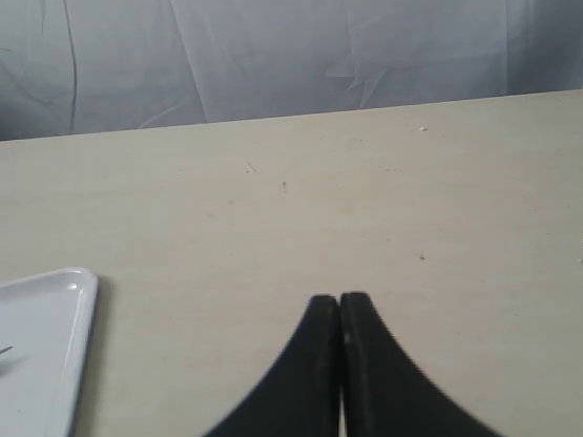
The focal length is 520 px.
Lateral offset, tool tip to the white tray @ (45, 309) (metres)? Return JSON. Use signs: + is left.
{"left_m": 0.226}

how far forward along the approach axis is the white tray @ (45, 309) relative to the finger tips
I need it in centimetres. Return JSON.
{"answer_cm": 25.6}

